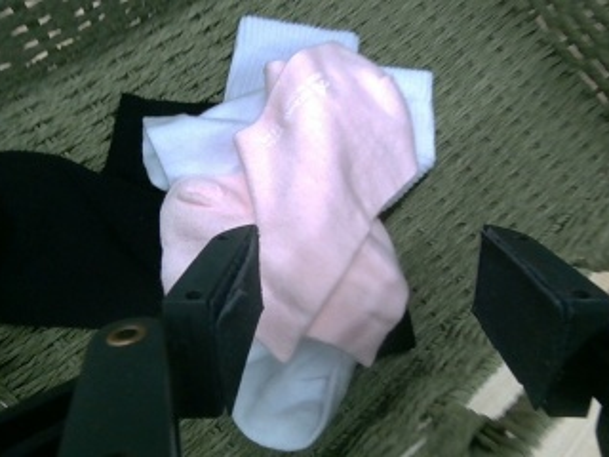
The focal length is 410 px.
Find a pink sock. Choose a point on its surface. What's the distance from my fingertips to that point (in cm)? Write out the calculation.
Where the fingertips would meet: pixel (364, 256), depth ≈ 11.4 cm
Pink sock: pixel (324, 147), depth ≈ 16.8 cm
Forward = object depth - fingertip depth = 16.8 - 11.4 = 5.4 cm
Right of the fingertips ≈ -1.2 cm
Down from the fingertips ≈ -4.0 cm
Straight-line distance = sqrt(forward^2 + right^2 + down^2) = sqrt(5.4^2 + (-1.2)^2 + (-4.0)^2) = 6.8 cm
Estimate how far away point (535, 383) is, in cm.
7.8
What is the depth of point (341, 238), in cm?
17.3
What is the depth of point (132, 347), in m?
0.064
